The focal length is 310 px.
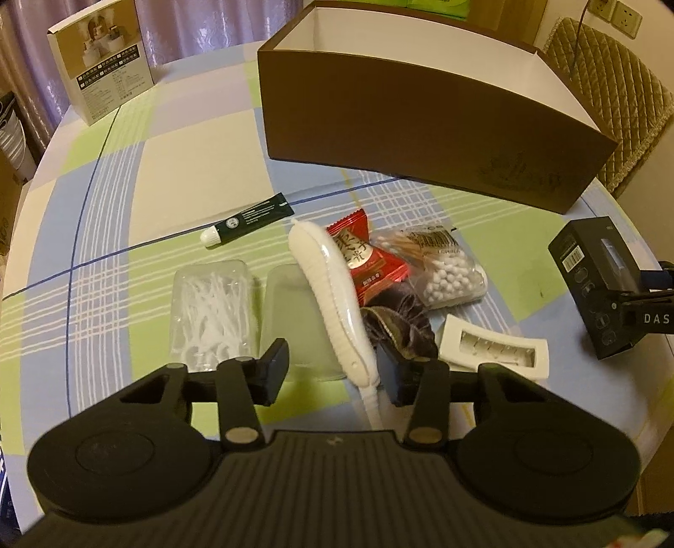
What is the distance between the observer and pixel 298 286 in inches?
9.14

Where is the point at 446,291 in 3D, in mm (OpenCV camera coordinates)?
(71, 13, 194)

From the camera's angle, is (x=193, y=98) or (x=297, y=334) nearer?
(x=297, y=334)

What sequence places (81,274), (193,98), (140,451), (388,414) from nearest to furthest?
(140,451) → (388,414) → (81,274) → (193,98)

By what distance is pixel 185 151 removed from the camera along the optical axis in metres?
0.309

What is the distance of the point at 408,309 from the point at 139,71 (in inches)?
20.78

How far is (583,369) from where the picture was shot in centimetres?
20.3

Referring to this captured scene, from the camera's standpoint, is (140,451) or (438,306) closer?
(140,451)

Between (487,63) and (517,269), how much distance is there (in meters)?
0.336

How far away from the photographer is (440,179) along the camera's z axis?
0.964 ft

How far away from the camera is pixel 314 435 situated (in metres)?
0.062

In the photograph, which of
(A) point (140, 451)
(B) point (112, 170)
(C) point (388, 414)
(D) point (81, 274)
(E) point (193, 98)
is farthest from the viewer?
(E) point (193, 98)

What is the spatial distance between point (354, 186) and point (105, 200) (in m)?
0.270

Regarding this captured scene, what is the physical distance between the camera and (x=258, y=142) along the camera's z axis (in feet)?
1.046

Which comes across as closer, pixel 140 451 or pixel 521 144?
pixel 140 451

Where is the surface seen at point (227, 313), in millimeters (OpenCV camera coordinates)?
(-70, 26, 192)

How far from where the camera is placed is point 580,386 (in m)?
0.195

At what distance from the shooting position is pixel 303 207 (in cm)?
27.5

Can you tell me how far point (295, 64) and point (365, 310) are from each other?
7.55 inches

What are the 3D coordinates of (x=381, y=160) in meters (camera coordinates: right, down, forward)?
(0.043, -0.107, 0.286)

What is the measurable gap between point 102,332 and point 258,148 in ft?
0.782

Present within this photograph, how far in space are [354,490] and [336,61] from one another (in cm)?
25.1

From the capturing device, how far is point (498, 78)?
1.230 feet
